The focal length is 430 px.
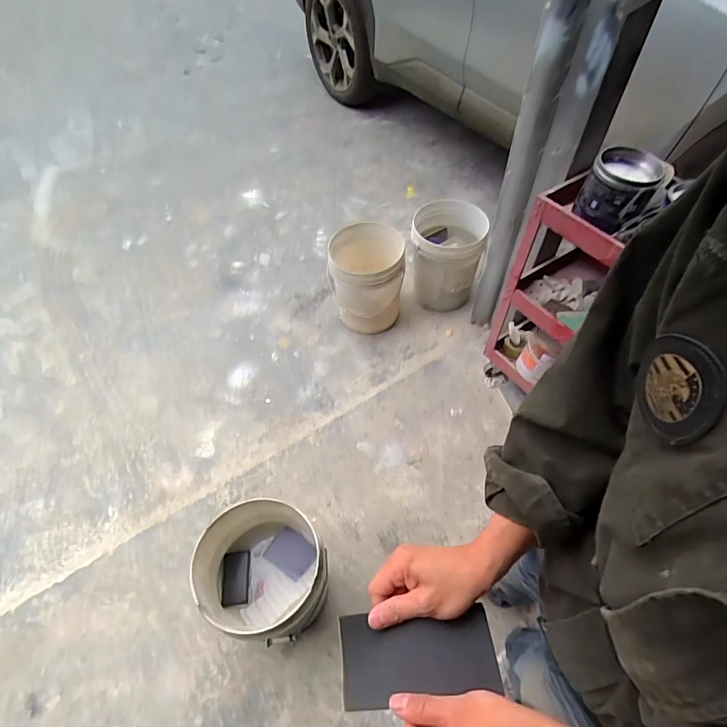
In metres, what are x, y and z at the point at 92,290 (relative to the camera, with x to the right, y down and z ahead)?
(-1.163, -0.309, 1.857)

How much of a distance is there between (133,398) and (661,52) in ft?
6.131

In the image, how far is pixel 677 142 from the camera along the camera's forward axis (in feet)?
4.441

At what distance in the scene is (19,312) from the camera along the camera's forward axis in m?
1.826

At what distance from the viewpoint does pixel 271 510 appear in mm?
1080

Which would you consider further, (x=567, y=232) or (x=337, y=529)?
(x=337, y=529)

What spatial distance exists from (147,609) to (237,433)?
59.9 centimetres

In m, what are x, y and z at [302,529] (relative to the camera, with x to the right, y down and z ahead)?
(-0.164, 0.450, 1.121)

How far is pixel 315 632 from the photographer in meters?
1.176

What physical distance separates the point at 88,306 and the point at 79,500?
957mm

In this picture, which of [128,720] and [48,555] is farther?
[48,555]

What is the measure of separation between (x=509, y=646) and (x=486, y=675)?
76.3cm

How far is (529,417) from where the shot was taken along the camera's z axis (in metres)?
0.406

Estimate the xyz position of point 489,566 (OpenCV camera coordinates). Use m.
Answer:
(0.116, 0.187, 0.380)

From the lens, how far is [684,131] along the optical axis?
1324mm

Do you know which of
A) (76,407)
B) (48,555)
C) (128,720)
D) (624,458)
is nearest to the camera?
(624,458)

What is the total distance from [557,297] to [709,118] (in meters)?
0.657

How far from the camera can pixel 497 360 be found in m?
1.557

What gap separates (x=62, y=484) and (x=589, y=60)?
1.887 m

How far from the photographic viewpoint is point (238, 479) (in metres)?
1.454

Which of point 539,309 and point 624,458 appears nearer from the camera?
point 624,458

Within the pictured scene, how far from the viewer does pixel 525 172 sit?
1.300 metres

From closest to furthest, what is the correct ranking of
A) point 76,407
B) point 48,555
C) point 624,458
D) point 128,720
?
1. point 624,458
2. point 128,720
3. point 48,555
4. point 76,407
